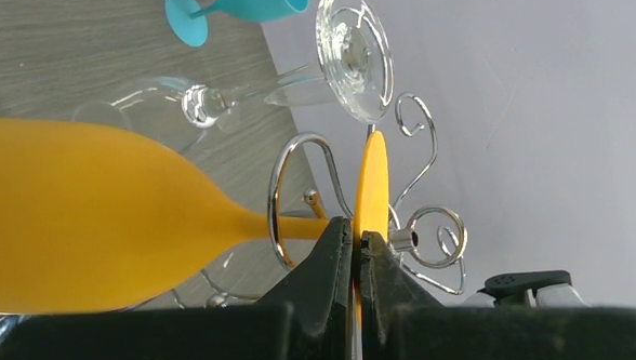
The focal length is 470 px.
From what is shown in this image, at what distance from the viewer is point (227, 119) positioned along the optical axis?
26.89 inches

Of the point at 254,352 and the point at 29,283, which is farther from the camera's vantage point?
the point at 29,283

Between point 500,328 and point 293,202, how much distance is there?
2.508ft

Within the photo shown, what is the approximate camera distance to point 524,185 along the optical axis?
2.520ft

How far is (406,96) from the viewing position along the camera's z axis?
75.9cm

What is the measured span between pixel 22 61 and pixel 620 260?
880 millimetres

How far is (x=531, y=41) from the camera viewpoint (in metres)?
0.677

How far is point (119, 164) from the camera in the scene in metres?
0.162

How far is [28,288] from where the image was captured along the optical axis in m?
0.160

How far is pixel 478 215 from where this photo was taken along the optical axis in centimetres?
82.0

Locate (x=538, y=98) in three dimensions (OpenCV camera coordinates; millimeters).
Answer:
(349, -129, 705)

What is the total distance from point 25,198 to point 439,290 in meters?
0.853

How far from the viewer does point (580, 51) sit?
656mm

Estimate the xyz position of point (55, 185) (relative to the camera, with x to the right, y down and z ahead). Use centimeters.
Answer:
(-8.2, 0.2, 15.7)

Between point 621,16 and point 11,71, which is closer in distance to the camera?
point 11,71

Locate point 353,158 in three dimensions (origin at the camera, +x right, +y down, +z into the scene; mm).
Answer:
(67, -40, 860)

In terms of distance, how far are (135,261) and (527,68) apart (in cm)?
68.9

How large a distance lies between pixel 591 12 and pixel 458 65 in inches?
8.06

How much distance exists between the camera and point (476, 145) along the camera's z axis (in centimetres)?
77.1

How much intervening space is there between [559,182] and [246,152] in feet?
1.681

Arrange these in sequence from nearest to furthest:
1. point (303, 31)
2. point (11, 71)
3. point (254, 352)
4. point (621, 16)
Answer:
1. point (254, 352)
2. point (11, 71)
3. point (621, 16)
4. point (303, 31)

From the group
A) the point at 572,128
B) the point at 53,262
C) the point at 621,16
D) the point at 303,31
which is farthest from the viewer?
the point at 303,31

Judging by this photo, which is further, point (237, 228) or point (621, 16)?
point (621, 16)
